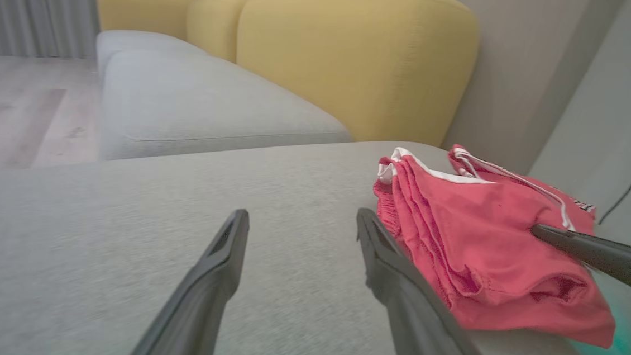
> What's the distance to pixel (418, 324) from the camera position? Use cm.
The depth of pixel (418, 324) is 6.5 centimetres.
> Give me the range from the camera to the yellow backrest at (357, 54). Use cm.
The yellow backrest at (357, 54) sits 76.5 centimetres from the camera.
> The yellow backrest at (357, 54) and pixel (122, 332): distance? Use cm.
The Euclidean distance from the yellow backrest at (357, 54) to pixel (122, 332) measures 78.7 centimetres.
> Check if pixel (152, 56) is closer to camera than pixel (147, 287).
no
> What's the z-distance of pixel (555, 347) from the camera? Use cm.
From the lens, pixel (555, 347) is about 18.8 centimetres away.
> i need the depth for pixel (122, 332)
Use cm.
From the lens, pixel (122, 332) is about 12.9 centimetres away.
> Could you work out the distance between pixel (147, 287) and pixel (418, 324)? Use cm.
In the real scene, pixel (147, 287) and pixel (418, 324) are separated by 15.8 centimetres, point to point.
